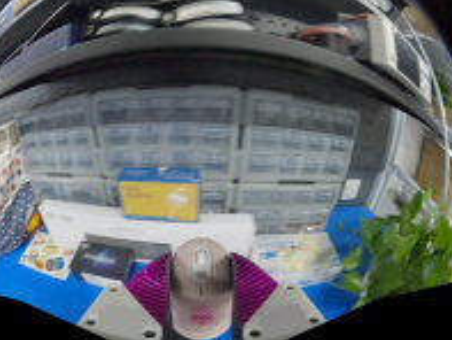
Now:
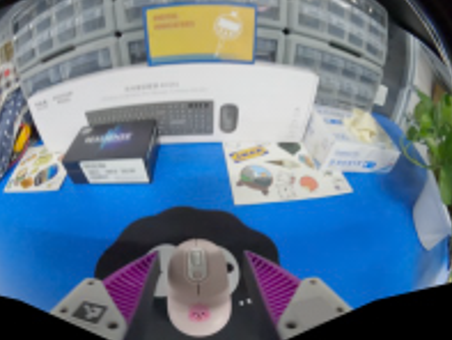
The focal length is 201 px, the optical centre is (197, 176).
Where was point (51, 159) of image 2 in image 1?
[58, 252]
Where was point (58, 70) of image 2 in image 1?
[61, 188]
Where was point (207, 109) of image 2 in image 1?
[167, 248]
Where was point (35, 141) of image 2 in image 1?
[43, 227]
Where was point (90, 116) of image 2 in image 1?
[87, 236]
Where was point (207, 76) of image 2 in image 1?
[165, 230]
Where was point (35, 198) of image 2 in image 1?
[47, 278]
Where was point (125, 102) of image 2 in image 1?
[110, 235]
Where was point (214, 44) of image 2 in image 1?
[168, 211]
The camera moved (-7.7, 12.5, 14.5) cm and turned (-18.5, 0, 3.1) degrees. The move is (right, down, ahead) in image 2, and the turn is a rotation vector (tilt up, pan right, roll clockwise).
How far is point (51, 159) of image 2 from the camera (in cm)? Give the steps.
Same point in image 1: (58, 252)
Lens distortion: too large to triangulate
Depth by eye ≈ 34.8 cm
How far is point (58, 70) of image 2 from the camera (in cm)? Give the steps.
Same point in image 1: (61, 188)
Lens distortion: too large to triangulate
Depth by eye ≈ 28.9 cm
